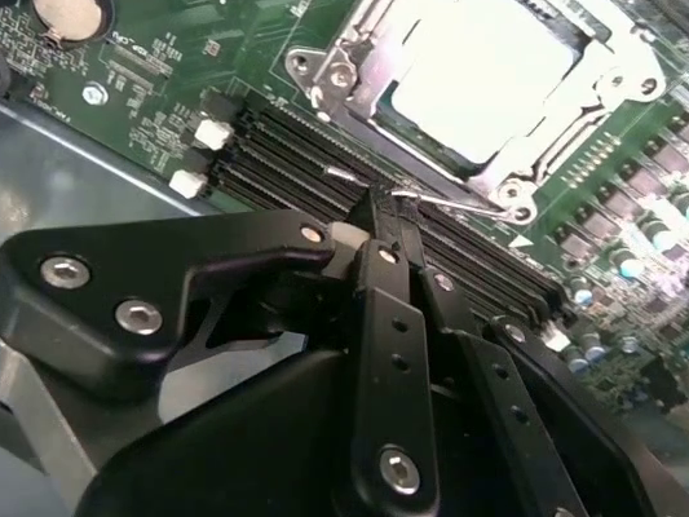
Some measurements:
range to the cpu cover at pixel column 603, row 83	0.153 m
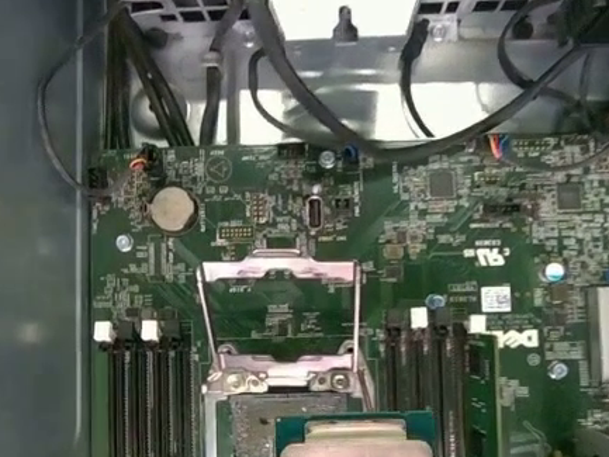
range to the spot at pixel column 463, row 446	0.233 m
